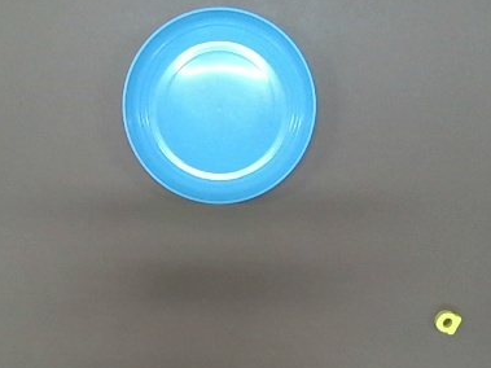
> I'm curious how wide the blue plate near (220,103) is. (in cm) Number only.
20
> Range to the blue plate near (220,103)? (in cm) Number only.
53
